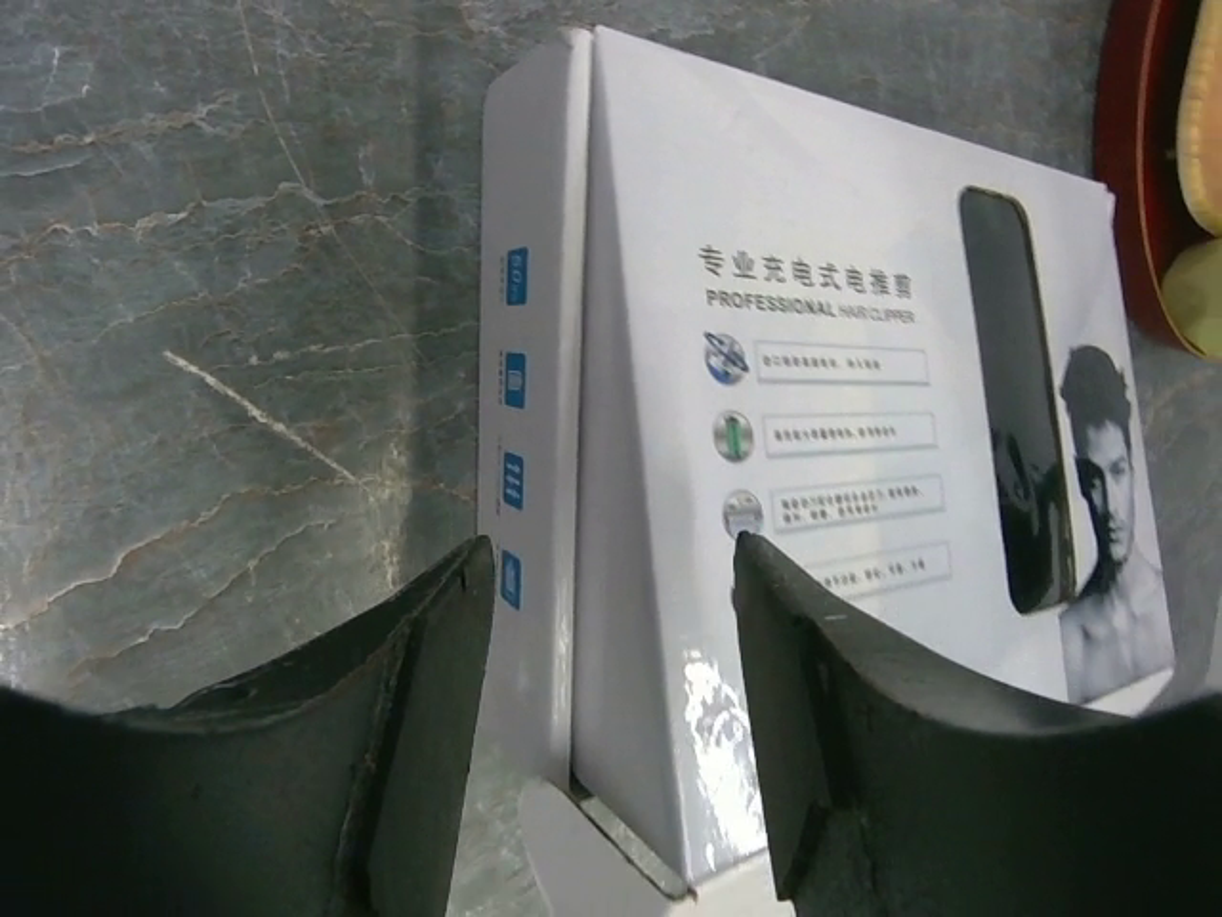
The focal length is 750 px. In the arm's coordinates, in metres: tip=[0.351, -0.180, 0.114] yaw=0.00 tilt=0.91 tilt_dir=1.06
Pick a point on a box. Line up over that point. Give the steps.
Box: pixel (795, 316)
Going straight down, the gripper lands at: (437, 486)
Offset right in the picture ≈ 0.077 m
Offset up in the picture ≈ 0.051 m
Picture right, in the arm's axes = (cos(yaw), sin(yaw)) = (cos(0.00), sin(0.00)) = (1.000, 0.000)
Picture up, in the arm's axes = (-sin(yaw), cos(yaw)) = (0.000, 1.000)
Move = offset right × picture right + offset up × picture up = 0.077 × (1.000, 0.000) + 0.051 × (0.000, 1.000) = (0.077, 0.051) m
Goal = tip + move = (0.351, -0.180) + (0.077, 0.051) = (0.428, -0.129) m
Distance to move = √(0.077² + 0.051²) = 0.092 m
Lined up already (within 0.02 m)? 0.092 ≥ 0.02, so no
